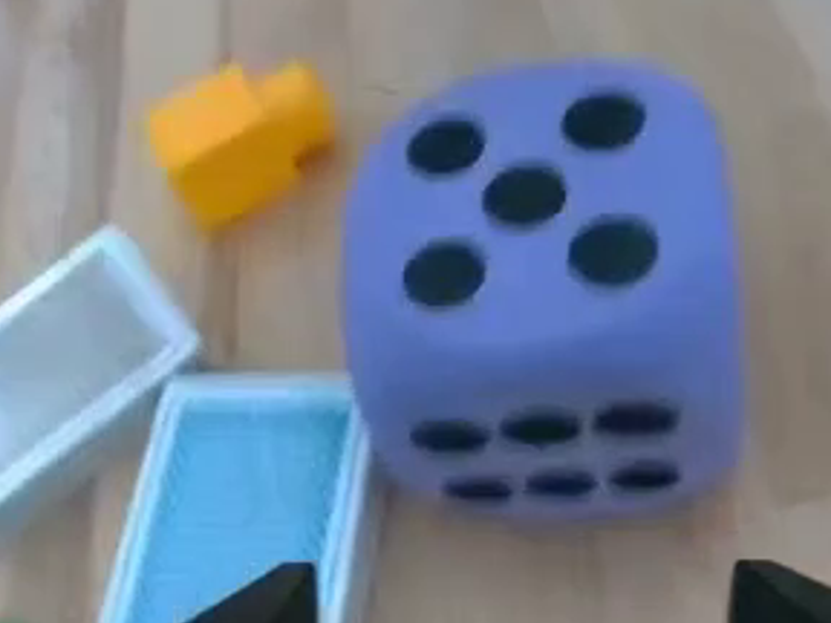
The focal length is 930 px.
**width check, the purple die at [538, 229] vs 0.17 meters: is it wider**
no

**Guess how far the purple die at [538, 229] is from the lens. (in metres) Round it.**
About 0.18 meters.

